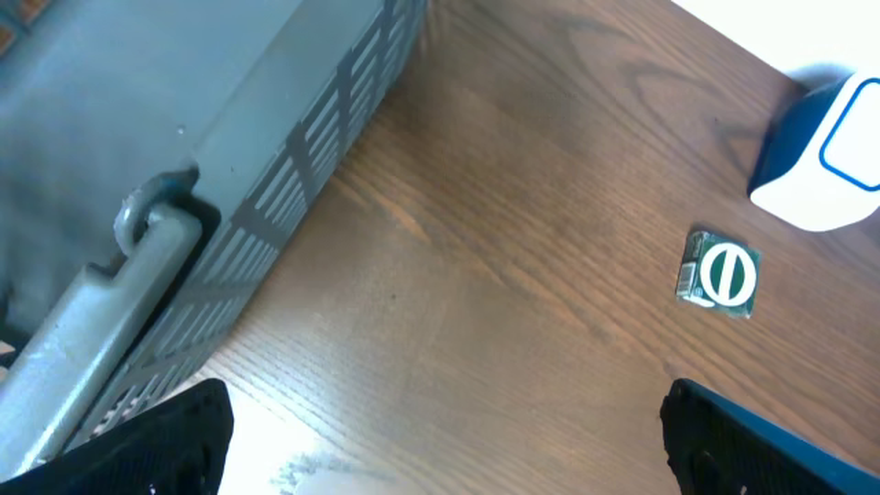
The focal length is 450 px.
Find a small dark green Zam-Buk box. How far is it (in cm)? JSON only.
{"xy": [717, 286], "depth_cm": 40.2}
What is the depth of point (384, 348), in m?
0.371
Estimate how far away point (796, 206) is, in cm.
42.2
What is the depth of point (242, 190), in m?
0.156
